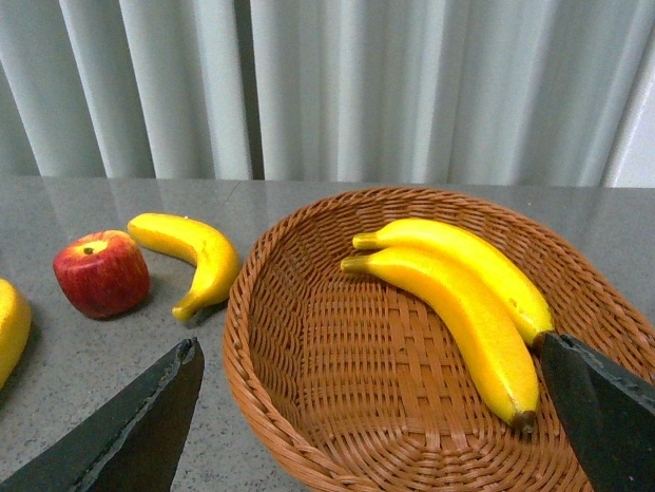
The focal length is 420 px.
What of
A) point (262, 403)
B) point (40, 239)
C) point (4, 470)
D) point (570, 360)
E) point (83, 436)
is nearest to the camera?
point (83, 436)

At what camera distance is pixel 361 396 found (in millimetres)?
268

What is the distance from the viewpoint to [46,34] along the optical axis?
1.929 feet

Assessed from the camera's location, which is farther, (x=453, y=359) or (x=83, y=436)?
(x=453, y=359)

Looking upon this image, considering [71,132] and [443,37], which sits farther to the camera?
[71,132]

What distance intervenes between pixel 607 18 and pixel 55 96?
778 mm

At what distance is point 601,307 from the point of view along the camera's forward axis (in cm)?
27.7

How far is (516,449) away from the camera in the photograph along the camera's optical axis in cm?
23.5

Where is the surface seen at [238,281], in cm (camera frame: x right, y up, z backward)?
(-6.2, -2.5, -29.5)

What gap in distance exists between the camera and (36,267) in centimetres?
43.0

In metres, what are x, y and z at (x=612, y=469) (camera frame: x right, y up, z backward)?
(0.055, -0.043, -0.079)

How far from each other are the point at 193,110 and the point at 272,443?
0.582 m

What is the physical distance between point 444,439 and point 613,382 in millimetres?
184

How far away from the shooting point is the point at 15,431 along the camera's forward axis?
0.261 meters

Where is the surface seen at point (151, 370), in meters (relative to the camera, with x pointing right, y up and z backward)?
(-0.035, -0.025, -0.082)

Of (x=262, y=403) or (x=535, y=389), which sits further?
(x=535, y=389)

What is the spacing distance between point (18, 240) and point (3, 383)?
25.9 centimetres

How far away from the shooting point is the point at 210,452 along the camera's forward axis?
248mm

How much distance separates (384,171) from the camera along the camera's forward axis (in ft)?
2.243

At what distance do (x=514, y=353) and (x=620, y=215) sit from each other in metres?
0.398

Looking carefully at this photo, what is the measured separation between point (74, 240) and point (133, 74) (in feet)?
0.920

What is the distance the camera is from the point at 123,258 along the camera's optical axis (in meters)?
0.343

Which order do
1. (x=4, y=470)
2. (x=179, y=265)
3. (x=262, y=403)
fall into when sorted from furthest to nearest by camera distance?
1. (x=179, y=265)
2. (x=4, y=470)
3. (x=262, y=403)
